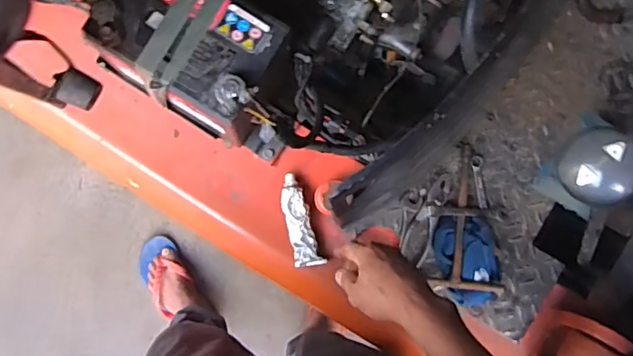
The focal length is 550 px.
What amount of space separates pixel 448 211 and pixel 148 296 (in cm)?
80.5

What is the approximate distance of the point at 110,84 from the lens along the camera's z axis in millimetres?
756

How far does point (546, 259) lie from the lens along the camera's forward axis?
765 mm

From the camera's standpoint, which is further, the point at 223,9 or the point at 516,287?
the point at 516,287

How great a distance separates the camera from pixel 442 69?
90.2 centimetres

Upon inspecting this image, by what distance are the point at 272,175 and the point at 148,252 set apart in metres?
0.654

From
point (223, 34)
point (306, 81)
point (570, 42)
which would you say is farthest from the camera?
point (570, 42)

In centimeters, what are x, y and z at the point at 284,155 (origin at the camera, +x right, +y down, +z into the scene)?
(-4.6, -3.1, 78.2)

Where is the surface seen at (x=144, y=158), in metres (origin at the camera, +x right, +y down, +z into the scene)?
(-0.242, -0.028, 0.778)

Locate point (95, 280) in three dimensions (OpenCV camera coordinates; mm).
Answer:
(-528, 244, 1318)

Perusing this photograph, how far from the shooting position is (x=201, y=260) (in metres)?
1.337

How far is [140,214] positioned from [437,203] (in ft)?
2.661

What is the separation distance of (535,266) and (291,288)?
34.1cm

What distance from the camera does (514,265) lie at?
772 millimetres

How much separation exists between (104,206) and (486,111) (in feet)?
3.057

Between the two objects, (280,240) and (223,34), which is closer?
(223,34)

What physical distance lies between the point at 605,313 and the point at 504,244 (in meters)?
0.163

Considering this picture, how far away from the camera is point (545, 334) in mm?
730

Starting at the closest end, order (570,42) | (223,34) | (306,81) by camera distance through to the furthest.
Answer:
(223,34)
(306,81)
(570,42)

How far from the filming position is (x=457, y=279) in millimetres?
757

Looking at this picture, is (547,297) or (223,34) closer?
(223,34)

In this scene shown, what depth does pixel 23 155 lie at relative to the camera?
130.2 centimetres

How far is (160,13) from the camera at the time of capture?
0.572m
